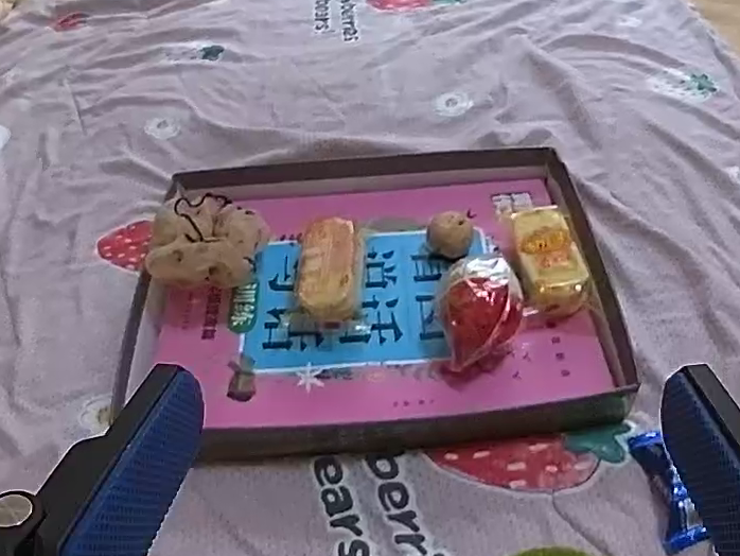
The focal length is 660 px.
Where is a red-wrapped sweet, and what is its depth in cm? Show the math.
Pixel: (478, 316)
Edges: (470, 257), (490, 360)
Span in pixels = √((490 − 470)² + (360 − 257)²) = 105 px
Real span ≈ 6.3 cm
Depth = focal length × real span / span in pixels = 660 × 6.3 / 105 = 39.6 cm
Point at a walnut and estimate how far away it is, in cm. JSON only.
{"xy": [452, 233], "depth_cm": 44.9}
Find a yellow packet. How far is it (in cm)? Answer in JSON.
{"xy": [547, 258], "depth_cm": 42.4}
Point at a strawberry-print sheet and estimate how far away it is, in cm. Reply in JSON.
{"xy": [344, 62], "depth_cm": 66.2}
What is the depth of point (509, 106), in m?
0.59
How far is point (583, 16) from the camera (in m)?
0.75
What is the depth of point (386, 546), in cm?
30.2
